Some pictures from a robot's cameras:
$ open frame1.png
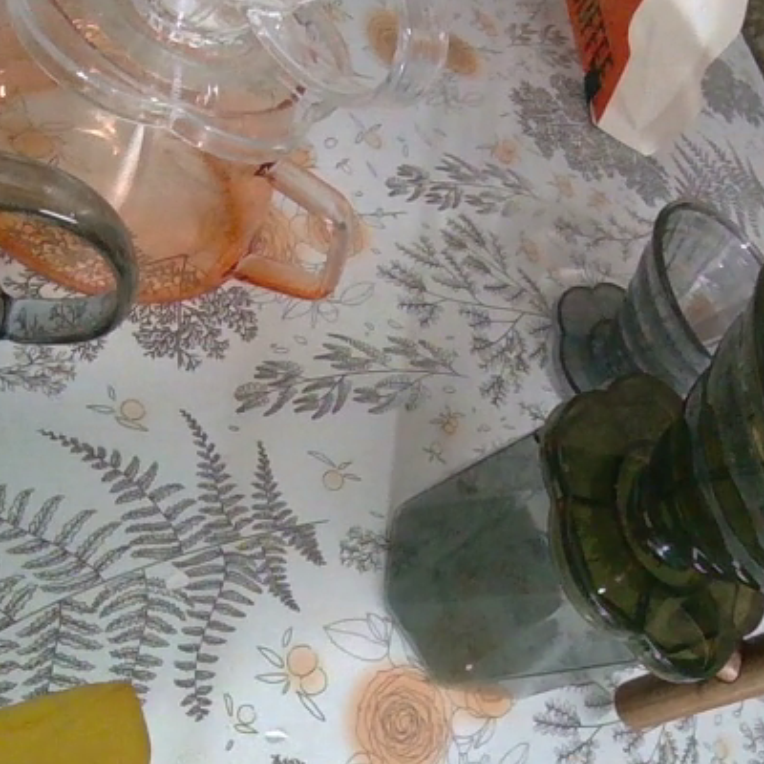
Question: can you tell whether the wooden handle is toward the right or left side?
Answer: right

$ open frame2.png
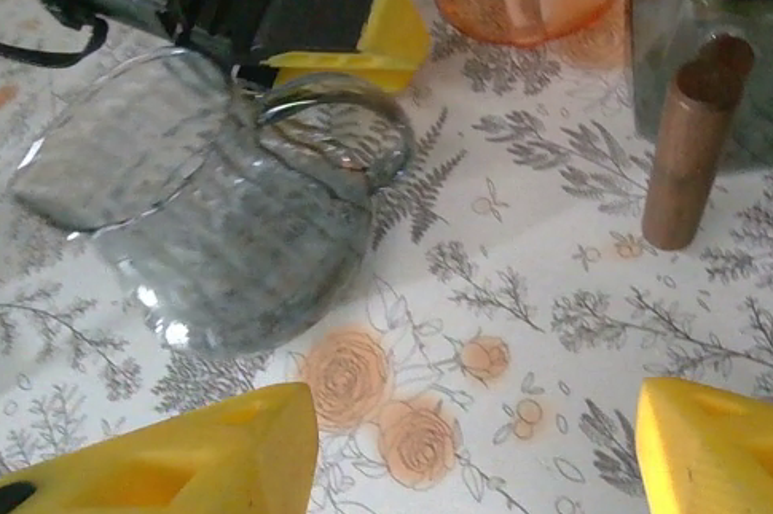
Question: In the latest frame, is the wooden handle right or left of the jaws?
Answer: right

